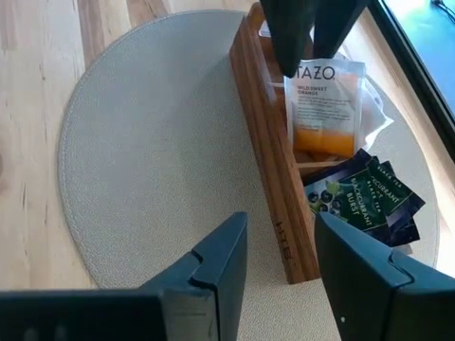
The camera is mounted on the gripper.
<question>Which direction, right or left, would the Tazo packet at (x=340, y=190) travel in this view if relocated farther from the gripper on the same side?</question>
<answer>Right</answer>
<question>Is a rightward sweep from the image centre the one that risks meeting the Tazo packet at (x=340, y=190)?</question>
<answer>Yes</answer>
